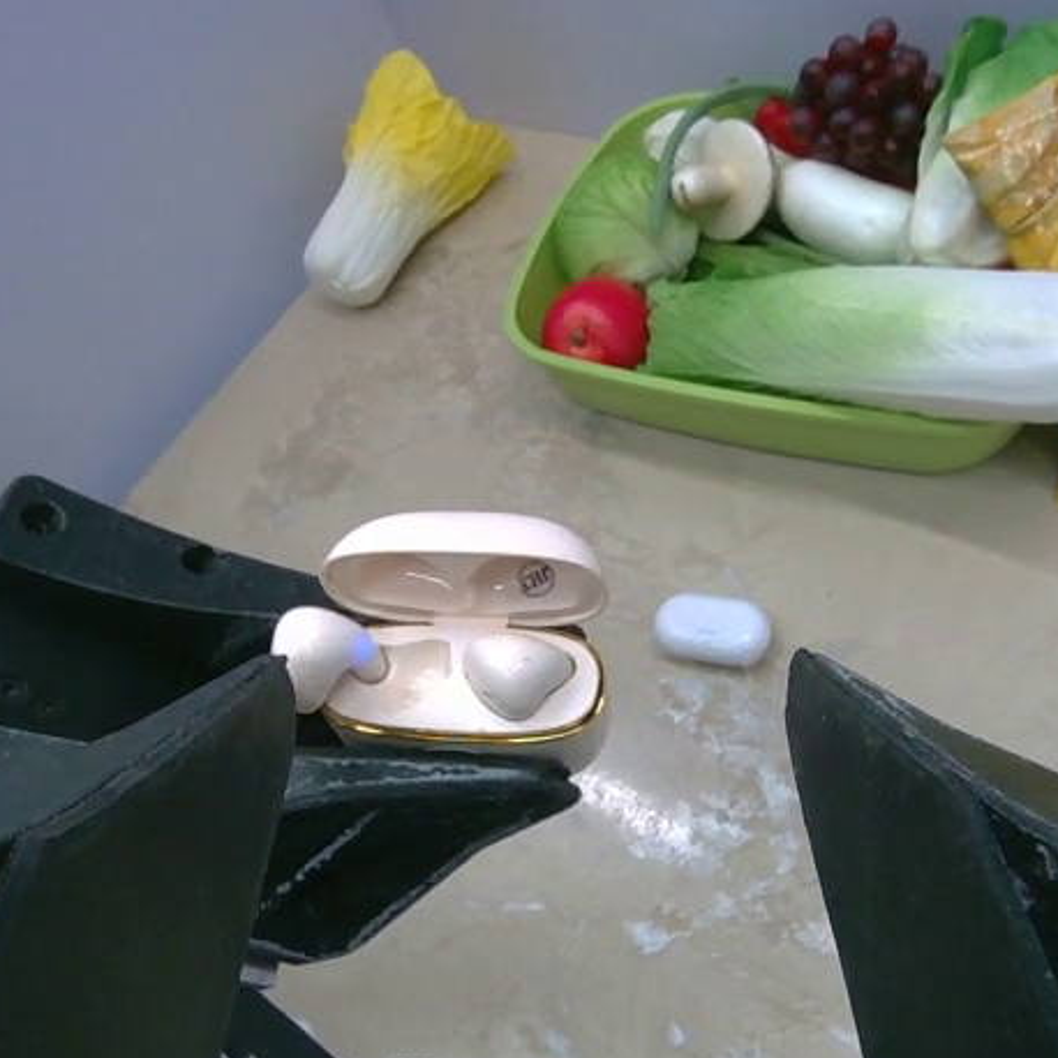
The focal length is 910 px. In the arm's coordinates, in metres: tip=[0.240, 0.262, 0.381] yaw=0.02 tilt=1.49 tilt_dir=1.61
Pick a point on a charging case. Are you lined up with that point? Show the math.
Charging case: pixel (430, 578)
Going straight down, the gripper lands at: (555, 702)
Offset right in the picture ≈ -0.021 m
Offset up in the picture ≈ 0.021 m
Picture right, in the arm's axes = (cos(yaw), sin(yaw)) = (cos(0.02), sin(0.02)) = (1.000, 0.020)
Picture up, in the arm's axes = (-sin(yaw), cos(yaw)) = (-0.020, 1.000)
Move = offset right × picture right + offset up × picture up = -0.021 × (1.000, 0.020) + 0.021 × (-0.020, 1.000) = (-0.021, 0.021) m
New position = tip + move = (0.240, 0.262) + (-0.021, 0.021) = (0.219, 0.283) m
Distance to move = √((-0.021)² + 0.021²) = 0.030 m
Lined up (within 0.02 m)? 0.030 ≥ 0.02, so no
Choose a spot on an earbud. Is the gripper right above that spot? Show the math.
Earbud: pixel (513, 671)
Going straight down, the gripper lands at: (555, 702)
Offset right in the picture ≈ -0.006 m
Offset up in the picture ≈ 0.003 m
Picture right, in the arm's axes = (cos(yaw), sin(yaw)) = (cos(0.02), sin(0.02)) = (1.000, 0.020)
Picture up, in the arm's axes = (-sin(yaw), cos(yaw)) = (-0.020, 1.000)
Move = offset right × picture right + offset up × picture up = -0.006 × (1.000, 0.020) + 0.003 × (-0.020, 1.000) = (-0.006, 0.003) m
New position = tip + move = (0.240, 0.262) + (-0.006, 0.003) = (0.234, 0.265) m
Distance to move = √((-0.006)² + 0.003²) = 0.007 m
Lined up (within 0.02 m)? 0.007 < 0.02, so yes
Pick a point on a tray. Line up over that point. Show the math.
Tray: pixel (853, 435)
Going straight down, the gripper lands at: (555, 702)
Offset right in the picture ≈ 0.099 m
Offset up in the picture ≈ 0.291 m
Picture right, in the arm's axes = (cos(yaw), sin(yaw)) = (cos(0.02), sin(0.02)) = (1.000, 0.020)
Picture up, in the arm's axes = (-sin(yaw), cos(yaw)) = (-0.020, 1.000)
Move = offset right × picture right + offset up × picture up = 0.099 × (1.000, 0.020) + 0.291 × (-0.020, 1.000) = (0.093, 0.293) m
New position = tip + move = (0.240, 0.262) + (0.093, 0.293) = (0.333, 0.555) m
Distance to move = √(0.093² + 0.293²) = 0.307 m
Lined up already (within 0.02 m)? 0.307 ≥ 0.02, so no
